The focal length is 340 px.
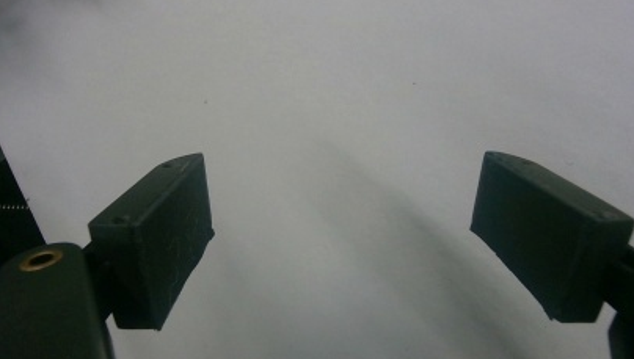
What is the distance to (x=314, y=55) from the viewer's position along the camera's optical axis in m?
0.183

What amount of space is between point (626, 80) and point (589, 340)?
0.104 metres

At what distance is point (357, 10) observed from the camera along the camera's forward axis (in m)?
0.189

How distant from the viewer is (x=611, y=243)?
0.066 meters

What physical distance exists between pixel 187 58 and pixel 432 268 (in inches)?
7.20

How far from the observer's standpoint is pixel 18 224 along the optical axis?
0.630 ft

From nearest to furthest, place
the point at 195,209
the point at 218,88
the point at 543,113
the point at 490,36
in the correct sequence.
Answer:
the point at 195,209
the point at 543,113
the point at 490,36
the point at 218,88

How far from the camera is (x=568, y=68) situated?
14.5 centimetres

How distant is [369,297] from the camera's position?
12.9 centimetres

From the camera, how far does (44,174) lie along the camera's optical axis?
203 millimetres

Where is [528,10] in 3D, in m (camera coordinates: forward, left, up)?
(0.161, -0.101, 0.081)

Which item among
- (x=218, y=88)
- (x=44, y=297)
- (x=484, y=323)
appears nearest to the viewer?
(x=44, y=297)

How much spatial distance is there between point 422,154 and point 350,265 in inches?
2.22

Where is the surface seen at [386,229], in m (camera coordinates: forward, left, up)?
(0.137, -0.028, -0.020)

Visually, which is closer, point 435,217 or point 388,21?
point 435,217

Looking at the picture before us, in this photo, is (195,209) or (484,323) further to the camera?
(484,323)

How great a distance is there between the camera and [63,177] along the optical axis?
0.649 feet

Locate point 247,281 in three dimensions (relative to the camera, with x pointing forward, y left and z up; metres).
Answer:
(0.144, 0.029, -0.043)

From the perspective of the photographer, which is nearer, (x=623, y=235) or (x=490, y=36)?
(x=623, y=235)

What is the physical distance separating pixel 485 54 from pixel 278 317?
149mm

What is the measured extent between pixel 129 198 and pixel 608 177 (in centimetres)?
15.7

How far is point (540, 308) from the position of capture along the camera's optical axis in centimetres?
11.3

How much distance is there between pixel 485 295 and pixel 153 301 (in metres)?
0.106
